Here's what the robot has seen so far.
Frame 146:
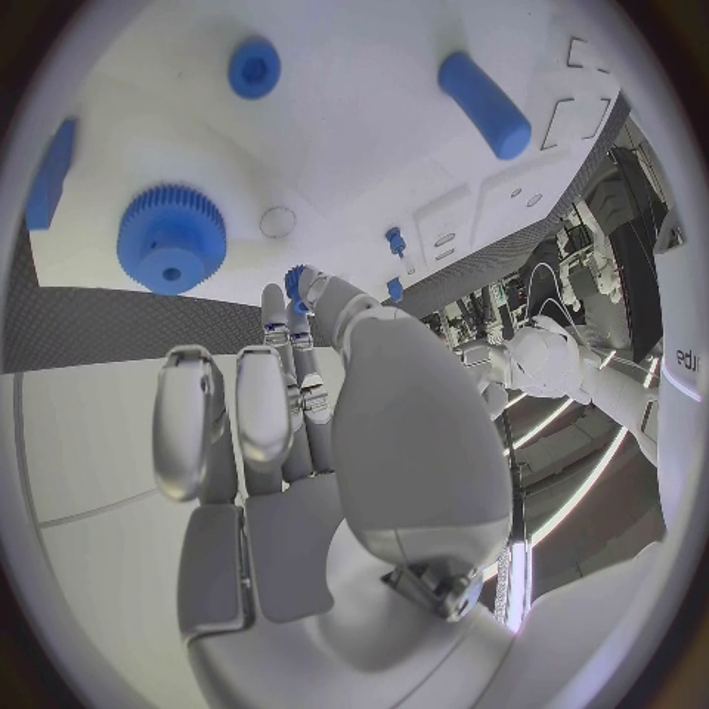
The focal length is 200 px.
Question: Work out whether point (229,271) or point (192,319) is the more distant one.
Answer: point (192,319)

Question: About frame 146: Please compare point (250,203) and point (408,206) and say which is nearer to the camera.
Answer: point (250,203)

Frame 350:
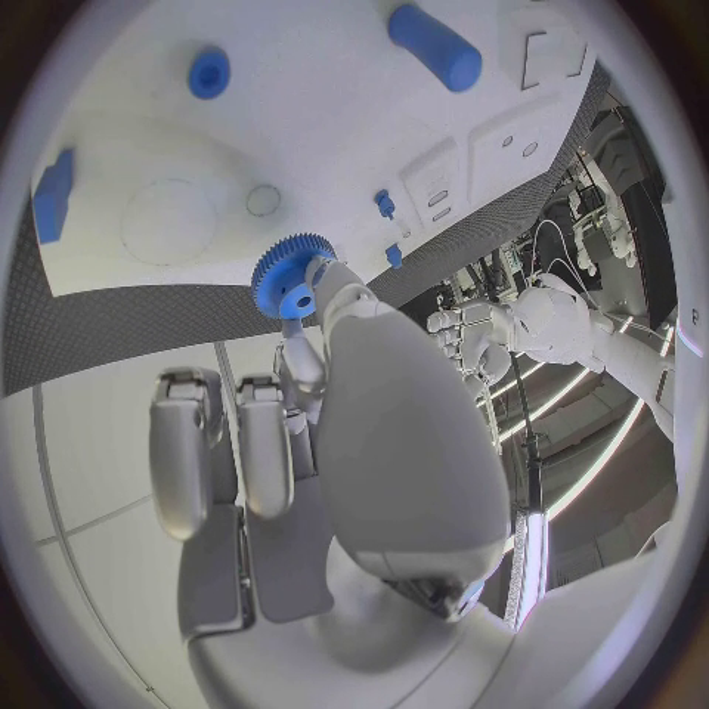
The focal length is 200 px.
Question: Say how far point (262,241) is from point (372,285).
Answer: roughly 25.6 centimetres

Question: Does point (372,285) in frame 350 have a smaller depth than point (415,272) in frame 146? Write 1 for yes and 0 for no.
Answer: 0

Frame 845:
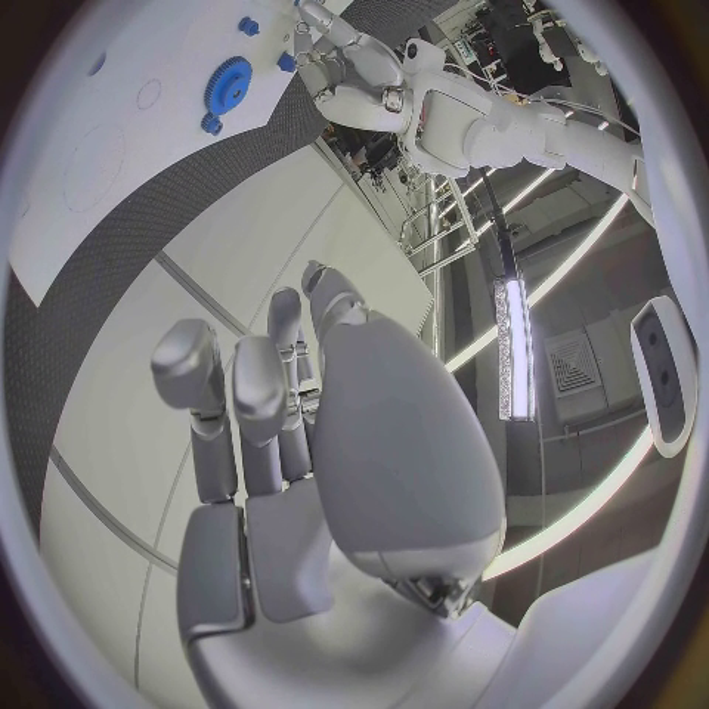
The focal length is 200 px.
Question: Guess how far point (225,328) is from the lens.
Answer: roughly 88.1 centimetres

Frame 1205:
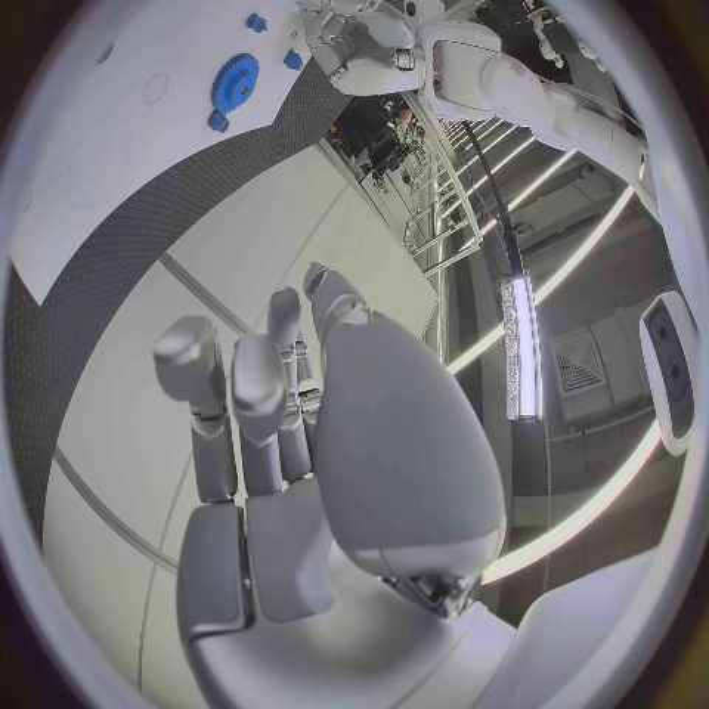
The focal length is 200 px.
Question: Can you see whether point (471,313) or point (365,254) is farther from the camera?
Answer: point (471,313)

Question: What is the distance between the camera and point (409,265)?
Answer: roughly 141.9 centimetres

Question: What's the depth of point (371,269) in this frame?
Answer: roughly 127.2 centimetres

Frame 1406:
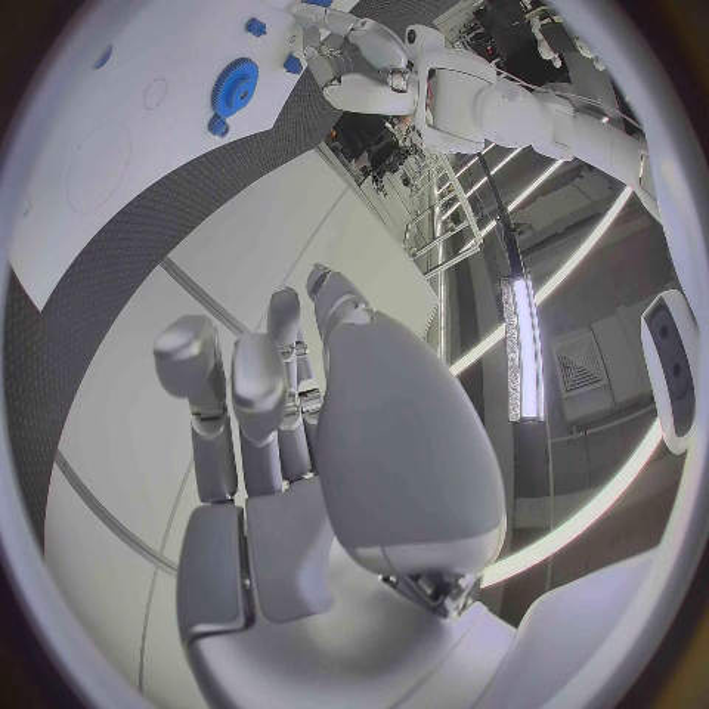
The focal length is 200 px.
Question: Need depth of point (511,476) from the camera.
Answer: roughly 150.5 centimetres

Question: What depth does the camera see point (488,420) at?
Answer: roughly 197.0 centimetres

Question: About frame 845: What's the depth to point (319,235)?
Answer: roughly 109.0 centimetres

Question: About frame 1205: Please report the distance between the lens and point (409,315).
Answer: roughly 148.1 centimetres

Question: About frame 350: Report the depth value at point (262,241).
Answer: roughly 15.0 centimetres

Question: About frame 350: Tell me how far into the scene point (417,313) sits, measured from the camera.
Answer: roughly 175.5 centimetres

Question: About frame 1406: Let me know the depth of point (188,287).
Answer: roughly 76.6 centimetres

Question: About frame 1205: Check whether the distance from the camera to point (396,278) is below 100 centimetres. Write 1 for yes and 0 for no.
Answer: 0

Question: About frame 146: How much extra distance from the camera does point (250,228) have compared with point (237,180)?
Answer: roughly 3.2 centimetres

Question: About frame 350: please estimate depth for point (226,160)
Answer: roughly 7.5 centimetres

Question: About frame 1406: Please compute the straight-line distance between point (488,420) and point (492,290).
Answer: roughly 137.4 centimetres

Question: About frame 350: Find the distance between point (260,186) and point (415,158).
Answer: roughly 12.0 centimetres

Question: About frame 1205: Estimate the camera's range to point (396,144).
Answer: roughly 134.4 centimetres

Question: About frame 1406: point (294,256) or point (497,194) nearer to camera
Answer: point (497,194)

